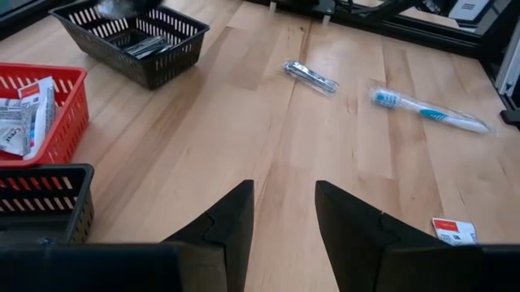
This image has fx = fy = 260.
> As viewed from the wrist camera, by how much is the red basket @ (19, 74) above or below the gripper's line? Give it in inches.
Moving 1.5 in up aligns it.
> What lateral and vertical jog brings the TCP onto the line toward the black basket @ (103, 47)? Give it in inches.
Translate 7.5 in left and 2.5 in up.
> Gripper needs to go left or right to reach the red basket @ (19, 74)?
Should be left.
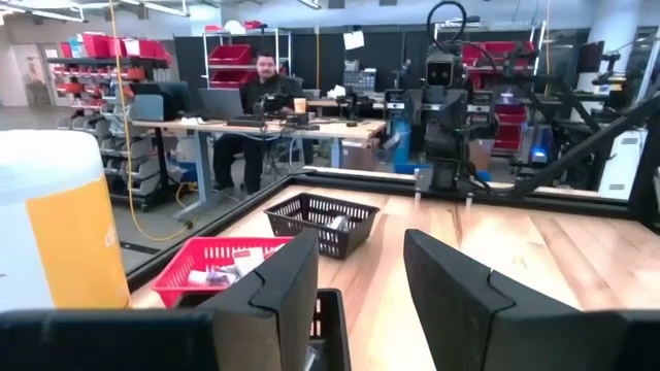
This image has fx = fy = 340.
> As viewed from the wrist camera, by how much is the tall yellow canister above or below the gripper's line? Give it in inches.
Moving 2.1 in down aligns it.
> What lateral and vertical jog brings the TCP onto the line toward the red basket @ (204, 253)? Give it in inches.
Translate 6.9 in left and 6.6 in down.
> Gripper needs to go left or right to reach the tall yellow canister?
Should be left.
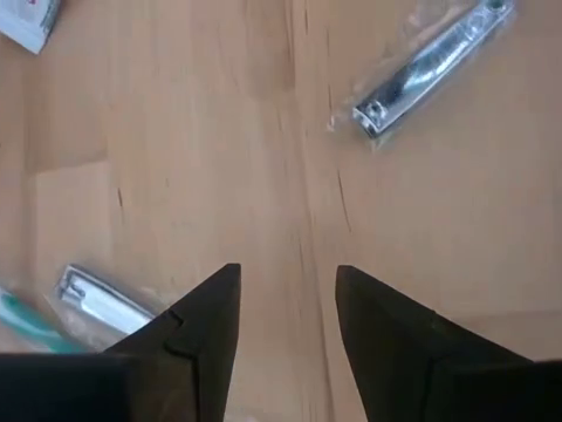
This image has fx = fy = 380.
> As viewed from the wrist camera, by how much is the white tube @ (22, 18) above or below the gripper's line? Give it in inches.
Moving 3.2 in up aligns it.
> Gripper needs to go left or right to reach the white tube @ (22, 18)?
Should be left.
